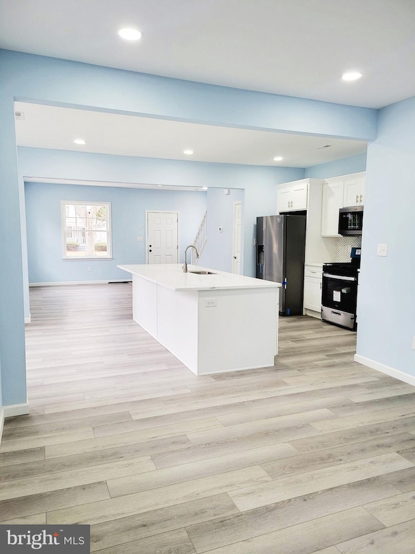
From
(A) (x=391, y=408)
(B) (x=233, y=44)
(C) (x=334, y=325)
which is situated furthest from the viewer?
(C) (x=334, y=325)

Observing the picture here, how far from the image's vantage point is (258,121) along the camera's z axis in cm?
338

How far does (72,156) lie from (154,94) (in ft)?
11.2

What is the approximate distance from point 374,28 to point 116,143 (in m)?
3.79

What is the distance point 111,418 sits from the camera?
111 inches

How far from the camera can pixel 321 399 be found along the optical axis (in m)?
3.19

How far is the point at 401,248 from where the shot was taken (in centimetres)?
356

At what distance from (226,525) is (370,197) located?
3215 mm

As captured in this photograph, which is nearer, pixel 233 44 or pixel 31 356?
pixel 233 44

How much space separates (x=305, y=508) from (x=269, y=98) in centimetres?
302

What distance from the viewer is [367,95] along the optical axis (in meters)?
3.41

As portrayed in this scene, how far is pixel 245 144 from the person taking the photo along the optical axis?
536 centimetres

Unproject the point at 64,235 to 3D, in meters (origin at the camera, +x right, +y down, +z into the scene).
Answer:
(-3.60, -1.04, 10.03)

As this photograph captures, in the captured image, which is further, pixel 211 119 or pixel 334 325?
pixel 334 325

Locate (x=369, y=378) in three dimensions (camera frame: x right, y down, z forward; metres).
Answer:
(1.49, 0.93, 3.66)

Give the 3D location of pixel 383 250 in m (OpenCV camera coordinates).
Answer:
(1.66, -0.25, 3.75)

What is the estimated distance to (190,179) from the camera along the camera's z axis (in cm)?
670

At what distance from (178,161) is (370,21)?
4611 millimetres

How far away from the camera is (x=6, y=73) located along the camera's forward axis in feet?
8.62

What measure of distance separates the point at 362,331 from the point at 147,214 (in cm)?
774

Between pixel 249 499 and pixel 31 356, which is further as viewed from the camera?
pixel 31 356

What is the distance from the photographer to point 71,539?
1.67 metres

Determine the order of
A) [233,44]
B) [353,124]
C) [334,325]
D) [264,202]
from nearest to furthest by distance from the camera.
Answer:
1. [233,44]
2. [353,124]
3. [334,325]
4. [264,202]
